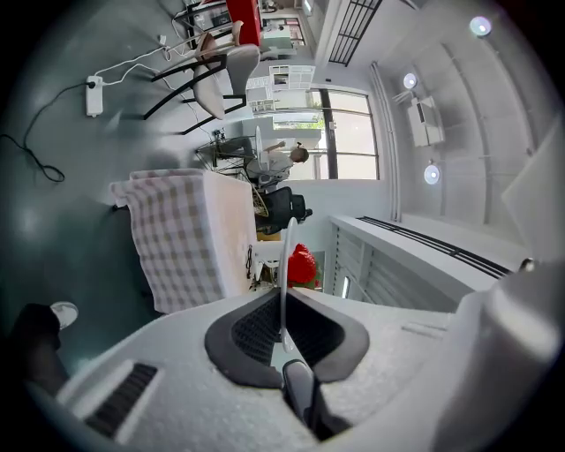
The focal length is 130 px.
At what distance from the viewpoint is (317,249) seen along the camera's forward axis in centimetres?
459.3

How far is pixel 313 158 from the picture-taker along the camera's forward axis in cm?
431.8

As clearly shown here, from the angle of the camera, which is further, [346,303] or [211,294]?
[211,294]

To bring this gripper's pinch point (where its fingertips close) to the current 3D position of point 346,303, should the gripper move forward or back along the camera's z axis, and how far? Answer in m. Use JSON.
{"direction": "back", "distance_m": 0.038}

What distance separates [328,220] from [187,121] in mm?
4301

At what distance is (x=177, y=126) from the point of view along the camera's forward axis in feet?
2.79

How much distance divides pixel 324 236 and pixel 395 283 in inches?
111.31

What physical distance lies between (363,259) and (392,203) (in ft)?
10.91

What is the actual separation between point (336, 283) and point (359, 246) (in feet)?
7.67

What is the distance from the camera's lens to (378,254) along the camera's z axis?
88.66 inches

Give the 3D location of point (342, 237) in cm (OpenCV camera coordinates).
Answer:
(189.3, 44.8, 397.7)

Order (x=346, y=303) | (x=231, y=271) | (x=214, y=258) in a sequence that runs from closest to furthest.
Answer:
(x=346, y=303), (x=214, y=258), (x=231, y=271)

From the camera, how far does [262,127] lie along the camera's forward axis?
2725 millimetres

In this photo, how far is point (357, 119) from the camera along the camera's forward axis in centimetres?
384.2

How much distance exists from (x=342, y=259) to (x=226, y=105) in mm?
4980

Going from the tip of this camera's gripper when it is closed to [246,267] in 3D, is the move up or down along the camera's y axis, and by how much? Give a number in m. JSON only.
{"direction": "down", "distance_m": 0.203}

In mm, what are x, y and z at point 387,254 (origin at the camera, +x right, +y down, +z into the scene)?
(1532, 452, 1624)

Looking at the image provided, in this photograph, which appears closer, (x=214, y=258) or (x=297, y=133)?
(x=214, y=258)

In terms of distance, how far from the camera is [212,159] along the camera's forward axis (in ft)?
5.06

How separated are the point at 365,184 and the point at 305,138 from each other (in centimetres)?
278.0

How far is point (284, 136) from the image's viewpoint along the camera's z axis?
2808 millimetres

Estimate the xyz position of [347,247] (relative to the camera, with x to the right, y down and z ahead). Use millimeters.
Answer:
(1896, 704, 3662)

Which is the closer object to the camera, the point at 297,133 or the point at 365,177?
the point at 297,133

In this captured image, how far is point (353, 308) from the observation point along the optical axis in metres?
0.07

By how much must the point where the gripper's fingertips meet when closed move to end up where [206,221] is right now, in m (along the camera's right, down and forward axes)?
(-0.251, -0.062, 0.278)

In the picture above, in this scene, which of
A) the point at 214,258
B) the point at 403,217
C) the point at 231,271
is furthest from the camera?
the point at 403,217

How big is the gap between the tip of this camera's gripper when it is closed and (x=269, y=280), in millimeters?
4389
